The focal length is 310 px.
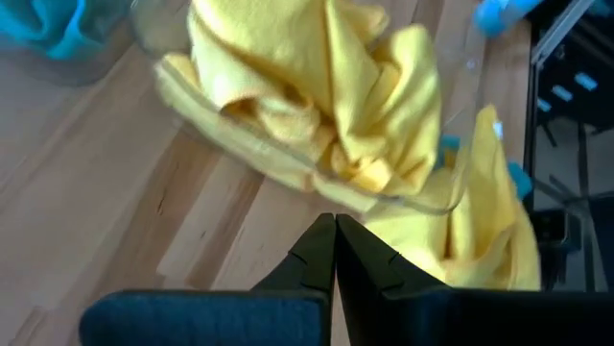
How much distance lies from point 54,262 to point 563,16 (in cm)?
72.8

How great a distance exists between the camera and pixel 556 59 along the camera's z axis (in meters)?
0.609

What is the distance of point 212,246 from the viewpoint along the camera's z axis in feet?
0.841

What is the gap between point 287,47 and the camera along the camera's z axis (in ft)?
0.724

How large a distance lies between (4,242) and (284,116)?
0.210 metres

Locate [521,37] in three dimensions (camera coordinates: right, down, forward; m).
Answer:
(0.370, -0.240, 0.536)

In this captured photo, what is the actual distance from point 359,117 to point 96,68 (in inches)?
9.07

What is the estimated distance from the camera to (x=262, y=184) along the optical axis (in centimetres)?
28.8

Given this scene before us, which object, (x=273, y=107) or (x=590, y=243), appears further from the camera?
(x=590, y=243)

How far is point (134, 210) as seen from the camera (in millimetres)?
244

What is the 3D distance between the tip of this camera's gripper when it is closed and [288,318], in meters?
0.076

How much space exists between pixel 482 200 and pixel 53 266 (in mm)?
370

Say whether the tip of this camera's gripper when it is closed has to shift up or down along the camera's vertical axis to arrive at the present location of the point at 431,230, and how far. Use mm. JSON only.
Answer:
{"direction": "down", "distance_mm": 27}

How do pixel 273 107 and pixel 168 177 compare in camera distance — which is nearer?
pixel 273 107

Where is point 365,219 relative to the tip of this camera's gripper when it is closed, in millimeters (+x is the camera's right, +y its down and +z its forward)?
(46, 25, 202)

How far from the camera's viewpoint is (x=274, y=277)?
0.063m

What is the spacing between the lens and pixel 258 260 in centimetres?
26.6

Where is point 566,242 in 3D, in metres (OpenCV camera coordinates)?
(0.282, 0.073, 0.336)

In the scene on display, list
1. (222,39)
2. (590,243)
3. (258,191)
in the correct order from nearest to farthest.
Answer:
(222,39)
(258,191)
(590,243)

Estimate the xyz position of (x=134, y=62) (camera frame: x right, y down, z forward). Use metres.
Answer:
(-0.159, -0.103, 0.280)

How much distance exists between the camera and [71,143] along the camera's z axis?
0.243 meters

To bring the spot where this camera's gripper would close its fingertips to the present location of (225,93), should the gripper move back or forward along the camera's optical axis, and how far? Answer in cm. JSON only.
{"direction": "forward", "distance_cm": 9.0}

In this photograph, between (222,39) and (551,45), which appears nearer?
(222,39)

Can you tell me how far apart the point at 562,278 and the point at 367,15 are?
343 millimetres

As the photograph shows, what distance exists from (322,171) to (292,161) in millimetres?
26

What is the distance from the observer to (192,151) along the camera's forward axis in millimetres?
274

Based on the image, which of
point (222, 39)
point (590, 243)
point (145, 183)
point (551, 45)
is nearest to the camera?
point (222, 39)
